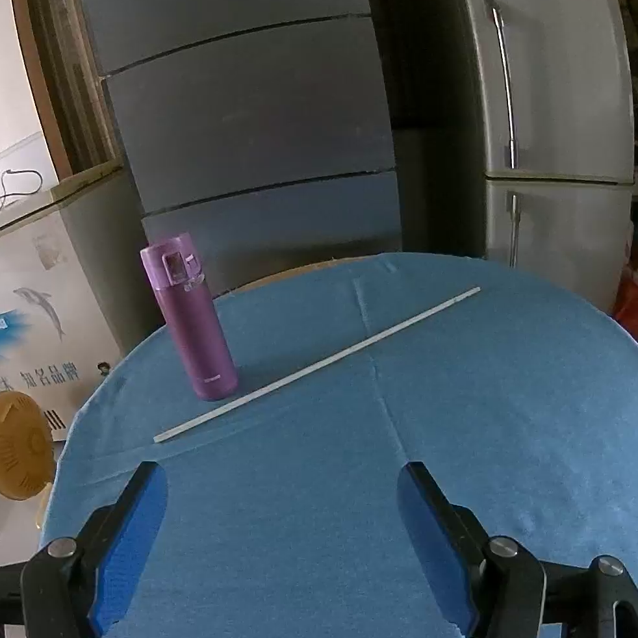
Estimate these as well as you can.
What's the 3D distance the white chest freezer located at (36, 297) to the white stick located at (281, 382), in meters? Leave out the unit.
0.871
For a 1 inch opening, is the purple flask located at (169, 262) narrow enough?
Nope.
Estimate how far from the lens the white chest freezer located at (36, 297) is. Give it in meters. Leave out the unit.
0.991
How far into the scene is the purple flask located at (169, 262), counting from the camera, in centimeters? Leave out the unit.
41.3
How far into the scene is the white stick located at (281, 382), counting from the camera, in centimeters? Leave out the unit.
53.1
